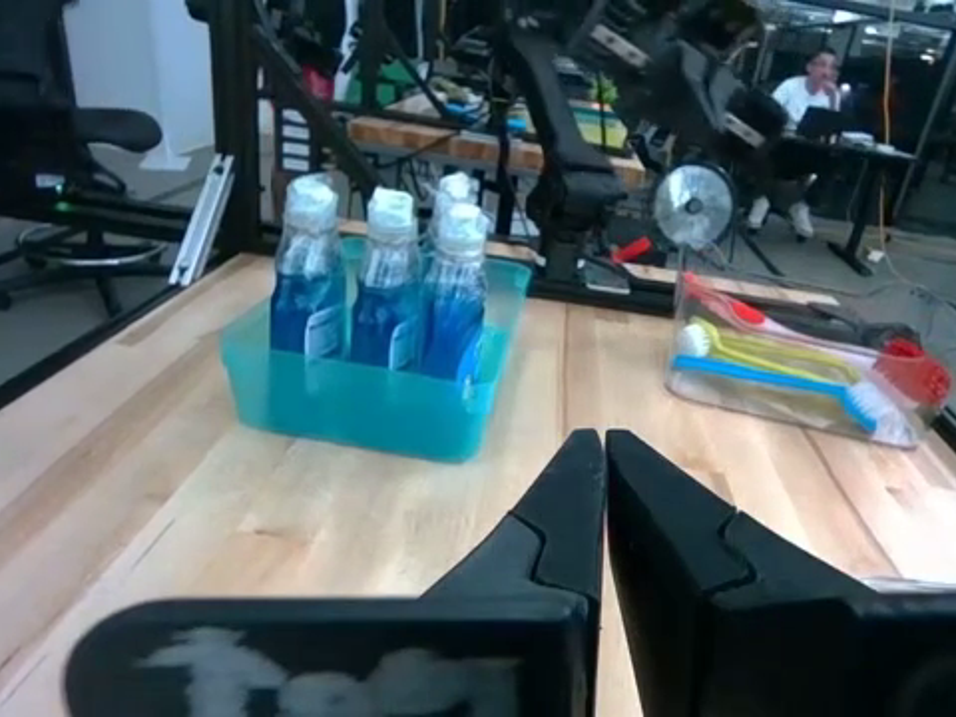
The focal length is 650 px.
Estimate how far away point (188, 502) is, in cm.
37.3
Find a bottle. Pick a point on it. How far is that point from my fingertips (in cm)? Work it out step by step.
Where the fingertips would meet: pixel (618, 469), depth ~ 10.9 cm
Bottle: pixel (387, 301), depth ~ 40.5 cm
Forward = object depth - fingertip depth = 40.5 - 10.9 = 29.6 cm
Right of the fingertips ~ -11.5 cm
Down from the fingertips ~ -5.4 cm
Straight-line distance = sqrt(forward**2 + right**2 + down**2) = sqrt(29.6**2 + (-11.5)**2 + (-5.4)**2) = 32.2 cm
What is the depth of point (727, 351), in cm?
56.7
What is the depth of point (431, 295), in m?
0.414
